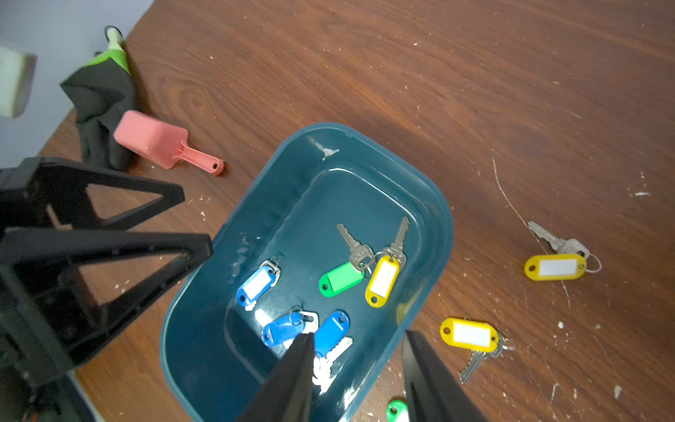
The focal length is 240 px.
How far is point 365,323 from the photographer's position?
0.766ft

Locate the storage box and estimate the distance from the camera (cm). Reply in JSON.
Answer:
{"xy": [278, 174], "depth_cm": 22.7}

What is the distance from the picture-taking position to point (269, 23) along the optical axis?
353 mm

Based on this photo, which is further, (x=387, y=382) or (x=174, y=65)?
(x=174, y=65)

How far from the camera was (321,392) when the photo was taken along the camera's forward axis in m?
0.227

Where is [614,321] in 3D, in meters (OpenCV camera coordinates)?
(0.228, 0.088, 0.202)

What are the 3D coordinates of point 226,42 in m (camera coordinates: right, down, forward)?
(-0.189, -0.243, 0.361)

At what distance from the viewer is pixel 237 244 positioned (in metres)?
0.229

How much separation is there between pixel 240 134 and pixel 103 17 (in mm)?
340

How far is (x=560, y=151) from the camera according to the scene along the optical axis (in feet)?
0.786

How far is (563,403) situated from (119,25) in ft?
2.504

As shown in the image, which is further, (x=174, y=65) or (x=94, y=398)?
(x=174, y=65)

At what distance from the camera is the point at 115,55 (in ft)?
1.203

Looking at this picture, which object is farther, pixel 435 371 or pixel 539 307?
pixel 539 307

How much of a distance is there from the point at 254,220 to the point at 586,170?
329 millimetres

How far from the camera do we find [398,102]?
11.24 inches

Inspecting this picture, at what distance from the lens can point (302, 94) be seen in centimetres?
31.3

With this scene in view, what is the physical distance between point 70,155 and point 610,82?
2.297 ft

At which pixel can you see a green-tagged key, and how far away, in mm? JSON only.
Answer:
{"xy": [341, 280], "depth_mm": 243}
